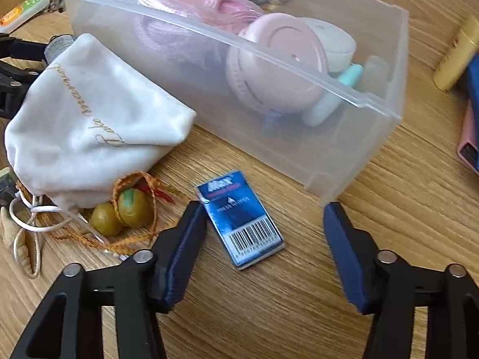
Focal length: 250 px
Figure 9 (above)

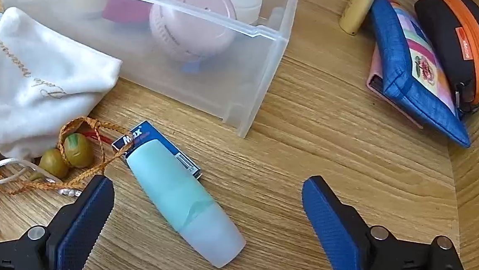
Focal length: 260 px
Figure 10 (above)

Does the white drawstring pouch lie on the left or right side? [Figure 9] left
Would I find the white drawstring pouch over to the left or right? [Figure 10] left
